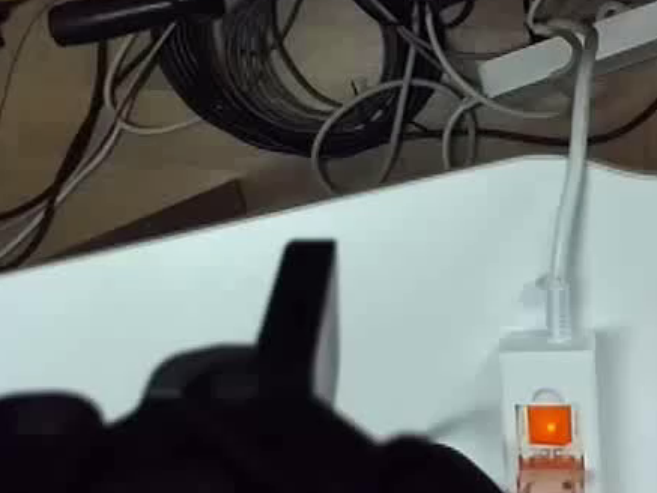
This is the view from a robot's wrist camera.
Please give distance of the white power strip at x=549, y=364 from the spot at pixel x=457, y=33. In metres, please. Roughly is fine. Use a full sentence. The spot at pixel x=457, y=33 lies at a distance from the white power strip at x=549, y=364 of about 0.8 m.
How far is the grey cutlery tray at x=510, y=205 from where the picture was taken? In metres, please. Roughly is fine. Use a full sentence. I don't see any grey cutlery tray in this image.
